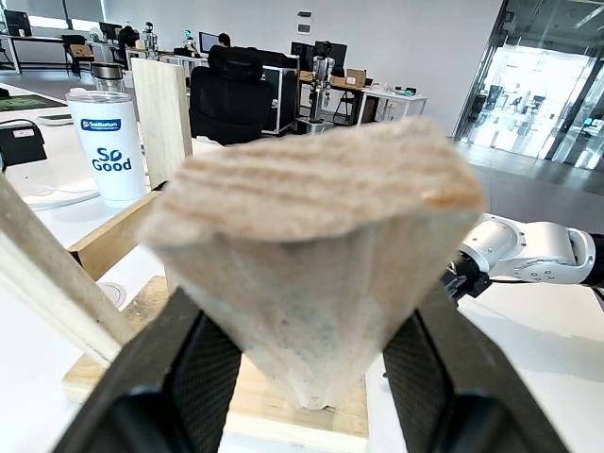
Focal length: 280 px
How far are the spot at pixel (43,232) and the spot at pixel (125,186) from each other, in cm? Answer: 42.3
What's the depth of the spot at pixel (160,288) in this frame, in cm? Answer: 29.8
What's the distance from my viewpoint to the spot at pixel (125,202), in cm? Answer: 48.7
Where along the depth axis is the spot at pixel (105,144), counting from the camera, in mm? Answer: 427
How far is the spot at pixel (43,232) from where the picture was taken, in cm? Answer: 11.2
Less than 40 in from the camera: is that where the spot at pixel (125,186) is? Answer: Yes.
